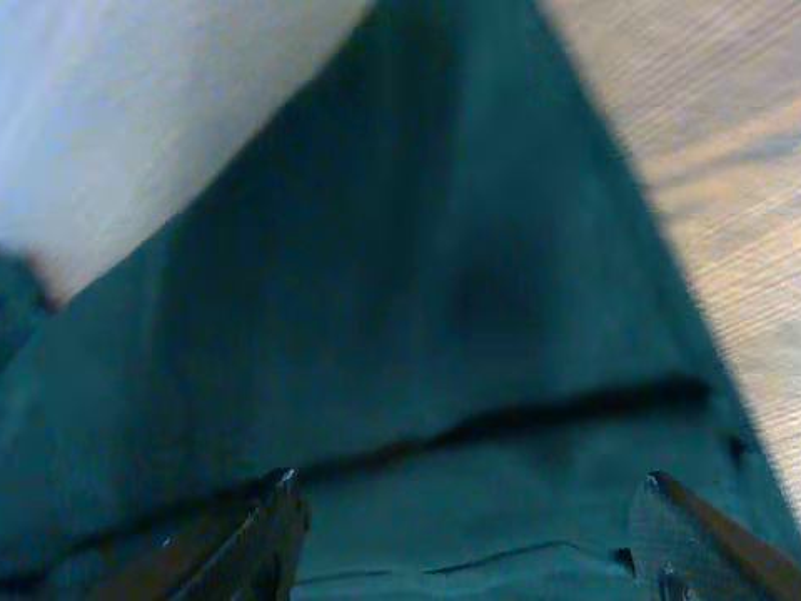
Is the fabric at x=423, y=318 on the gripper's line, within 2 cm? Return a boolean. False
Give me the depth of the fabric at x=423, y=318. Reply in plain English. Measured from the camera, the fabric at x=423, y=318 is 22.0 cm away.
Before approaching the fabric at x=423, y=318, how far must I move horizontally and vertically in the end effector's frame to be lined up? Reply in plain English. To line the gripper up with the fabric at x=423, y=318 in its own frame, it should move 1.9 cm left and 2.7 cm down.
